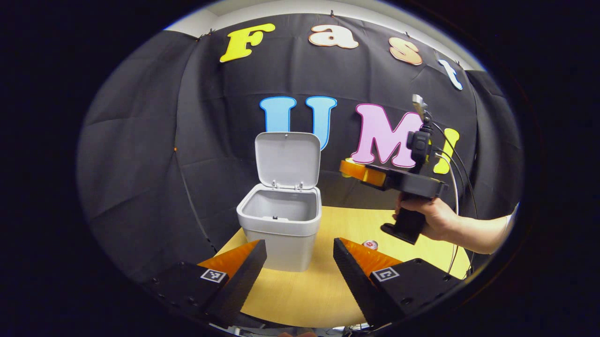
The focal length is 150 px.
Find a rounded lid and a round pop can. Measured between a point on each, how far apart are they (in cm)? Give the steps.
Rounded lid: pixel (288, 150), depth ~ 43.0 cm
Round pop can: pixel (371, 244), depth ~ 42.7 cm
Gap in the image plane ~ 45.6 cm
Depth gap = 43.0 - 42.7 = 0.3 cm
Straight-line distance = sqrt(gap in the image plane**2 + depth gap**2) = sqrt(45.6**2 + 0.3**2) = 45.6 cm
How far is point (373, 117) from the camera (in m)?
0.549
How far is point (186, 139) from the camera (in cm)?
56.6
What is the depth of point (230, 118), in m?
0.632
